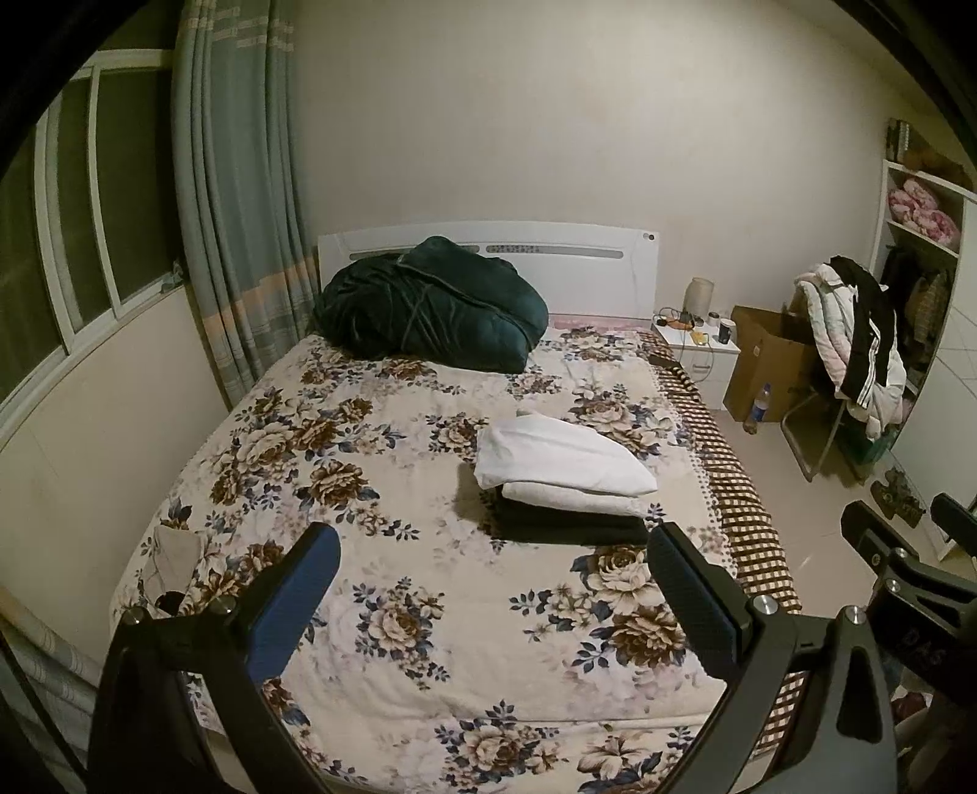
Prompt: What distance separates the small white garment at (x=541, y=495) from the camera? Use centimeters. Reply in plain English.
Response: The small white garment at (x=541, y=495) is at a depth of 70 cm.

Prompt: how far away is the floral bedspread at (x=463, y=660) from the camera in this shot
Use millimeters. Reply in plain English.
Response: Relative to the camera, the floral bedspread at (x=463, y=660) sits at a depth of 559 mm.

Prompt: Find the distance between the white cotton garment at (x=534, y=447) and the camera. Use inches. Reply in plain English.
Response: Measured from the camera, the white cotton garment at (x=534, y=447) is 30 in away.

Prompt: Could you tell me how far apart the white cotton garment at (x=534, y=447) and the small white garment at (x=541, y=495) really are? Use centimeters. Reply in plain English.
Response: A straight line from the white cotton garment at (x=534, y=447) to the small white garment at (x=541, y=495) would be 11 cm long.

